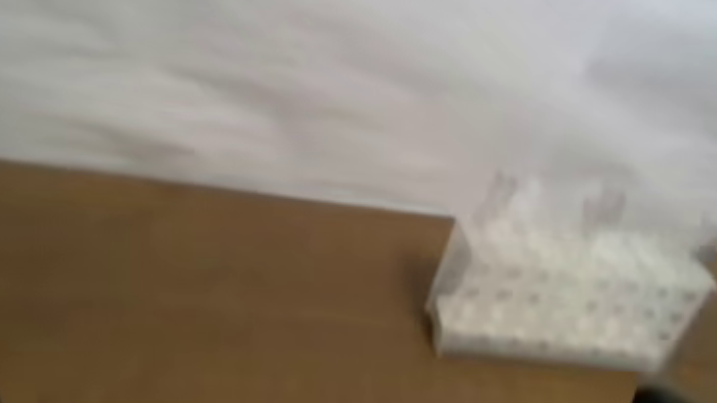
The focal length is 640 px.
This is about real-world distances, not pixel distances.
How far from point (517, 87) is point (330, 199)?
20.0cm

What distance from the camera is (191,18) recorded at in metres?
0.52

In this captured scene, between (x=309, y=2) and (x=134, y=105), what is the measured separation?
0.18 m

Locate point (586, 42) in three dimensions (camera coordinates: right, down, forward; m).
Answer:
(0.195, -0.137, 0.560)

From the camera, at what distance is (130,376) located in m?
0.39

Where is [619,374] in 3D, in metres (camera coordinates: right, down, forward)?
(0.197, 0.131, 0.498)

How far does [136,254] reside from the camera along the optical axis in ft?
1.62

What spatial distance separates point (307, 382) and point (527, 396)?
0.16m

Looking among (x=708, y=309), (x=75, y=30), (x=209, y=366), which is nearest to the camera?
(x=209, y=366)

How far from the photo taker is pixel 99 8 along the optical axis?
50.3 cm

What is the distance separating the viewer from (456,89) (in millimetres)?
570

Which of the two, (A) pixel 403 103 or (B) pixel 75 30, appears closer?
(B) pixel 75 30

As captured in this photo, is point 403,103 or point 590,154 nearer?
point 403,103

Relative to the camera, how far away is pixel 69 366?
38.8 centimetres

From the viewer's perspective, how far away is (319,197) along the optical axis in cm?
61.8

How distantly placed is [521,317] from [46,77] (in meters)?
0.43

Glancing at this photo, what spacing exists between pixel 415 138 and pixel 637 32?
0.21 meters

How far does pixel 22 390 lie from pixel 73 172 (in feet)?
0.84

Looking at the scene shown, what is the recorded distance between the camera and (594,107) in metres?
0.59

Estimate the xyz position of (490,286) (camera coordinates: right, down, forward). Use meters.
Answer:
(0.090, 0.058, 0.448)

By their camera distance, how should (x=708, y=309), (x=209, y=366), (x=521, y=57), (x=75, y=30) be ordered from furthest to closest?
(x=708, y=309) → (x=521, y=57) → (x=75, y=30) → (x=209, y=366)

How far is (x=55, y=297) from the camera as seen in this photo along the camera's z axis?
43.4cm

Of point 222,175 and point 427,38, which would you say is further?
point 222,175
